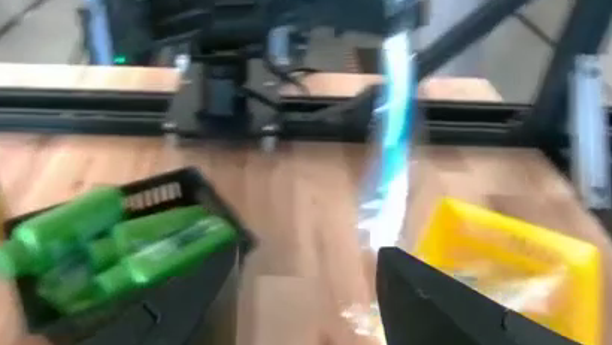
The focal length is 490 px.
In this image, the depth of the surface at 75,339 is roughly 29 centimeters.
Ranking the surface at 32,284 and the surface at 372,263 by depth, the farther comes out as the surface at 372,263.
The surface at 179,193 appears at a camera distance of 40 centimeters.
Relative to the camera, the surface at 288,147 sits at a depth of 54 centimeters.
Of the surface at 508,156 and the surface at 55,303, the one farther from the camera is the surface at 508,156.
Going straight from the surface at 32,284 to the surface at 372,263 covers 26 centimeters.
